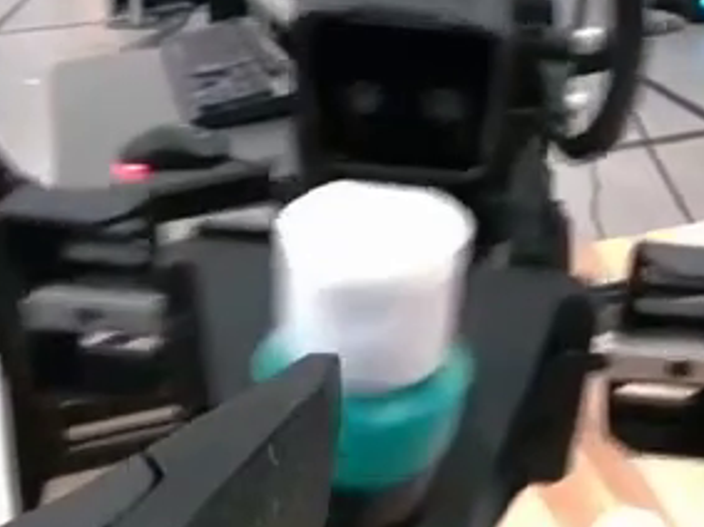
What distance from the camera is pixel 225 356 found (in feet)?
0.542

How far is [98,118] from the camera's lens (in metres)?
1.100

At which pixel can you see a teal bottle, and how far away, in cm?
(381, 398), 11.9 cm

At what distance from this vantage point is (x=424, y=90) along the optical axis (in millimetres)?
176

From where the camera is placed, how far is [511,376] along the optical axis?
0.155 metres

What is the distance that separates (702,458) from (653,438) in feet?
0.043

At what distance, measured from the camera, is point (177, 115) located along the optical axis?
107.5cm

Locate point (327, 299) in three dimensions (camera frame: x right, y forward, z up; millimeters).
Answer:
(-3, 113, -5)

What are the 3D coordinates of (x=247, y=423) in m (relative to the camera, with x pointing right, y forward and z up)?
(-0.010, 0.085, -0.016)

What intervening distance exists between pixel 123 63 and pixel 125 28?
120.92 inches

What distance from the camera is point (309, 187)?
19.8 centimetres

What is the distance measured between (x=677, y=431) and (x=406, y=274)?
0.118m

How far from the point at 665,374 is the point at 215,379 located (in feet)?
0.338

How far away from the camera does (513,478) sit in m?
0.165

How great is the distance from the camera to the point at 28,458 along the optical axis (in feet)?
1.948

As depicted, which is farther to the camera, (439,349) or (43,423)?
(43,423)

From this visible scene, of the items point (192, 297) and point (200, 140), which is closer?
point (192, 297)

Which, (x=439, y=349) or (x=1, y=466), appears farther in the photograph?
(x=1, y=466)
